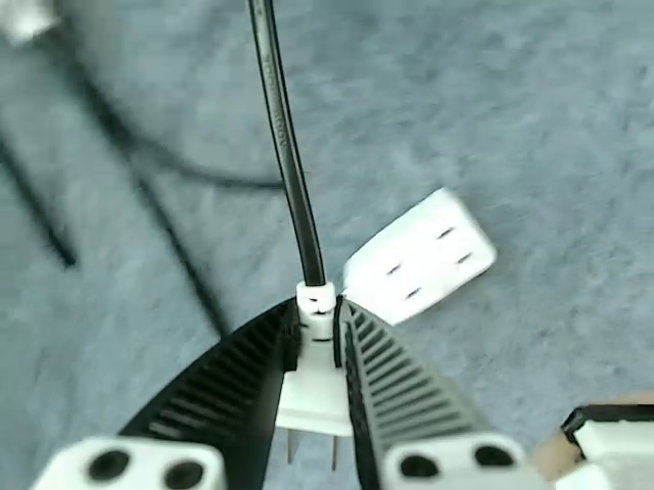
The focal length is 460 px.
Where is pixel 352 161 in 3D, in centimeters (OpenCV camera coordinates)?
(1.1, -2.7, 16.0)

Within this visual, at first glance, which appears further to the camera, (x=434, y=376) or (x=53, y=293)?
(x=53, y=293)

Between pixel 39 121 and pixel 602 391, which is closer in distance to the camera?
pixel 39 121

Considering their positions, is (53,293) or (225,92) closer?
(225,92)

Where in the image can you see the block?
(420,258)

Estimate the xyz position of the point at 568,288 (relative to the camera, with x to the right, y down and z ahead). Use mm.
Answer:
(99, 19, 185)

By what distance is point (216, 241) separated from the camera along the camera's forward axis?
0.571ft

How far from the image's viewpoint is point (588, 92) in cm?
15.1

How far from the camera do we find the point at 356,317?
0.125 meters

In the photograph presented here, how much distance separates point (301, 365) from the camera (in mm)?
135

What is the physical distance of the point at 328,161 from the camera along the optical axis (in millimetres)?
160

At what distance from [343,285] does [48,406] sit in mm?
151

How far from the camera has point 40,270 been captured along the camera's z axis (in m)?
0.182

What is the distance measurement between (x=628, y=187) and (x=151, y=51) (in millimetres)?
169

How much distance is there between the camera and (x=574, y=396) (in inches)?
8.26

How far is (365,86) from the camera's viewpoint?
0.487 ft

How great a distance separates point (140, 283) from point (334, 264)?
77 mm

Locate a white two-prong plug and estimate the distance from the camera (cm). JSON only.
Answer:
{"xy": [314, 379], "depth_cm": 13.7}

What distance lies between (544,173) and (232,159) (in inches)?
4.28
